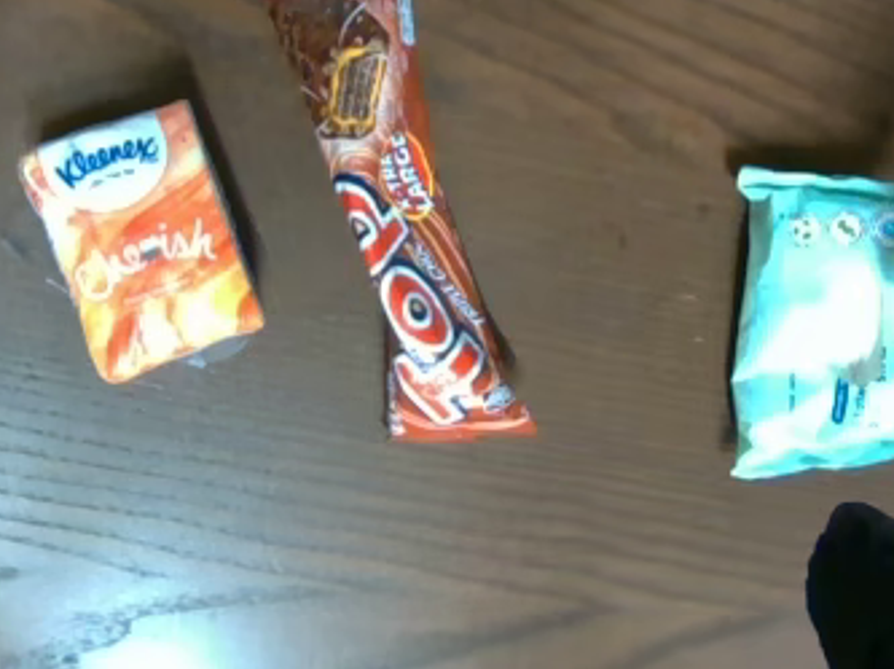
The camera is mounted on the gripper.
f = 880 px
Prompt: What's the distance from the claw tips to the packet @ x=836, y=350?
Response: approximately 11.5 in

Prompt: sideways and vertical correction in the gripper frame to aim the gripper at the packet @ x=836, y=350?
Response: 6.7 in to the right, then 4.4 in down

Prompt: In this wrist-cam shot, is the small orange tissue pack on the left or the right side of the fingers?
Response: left

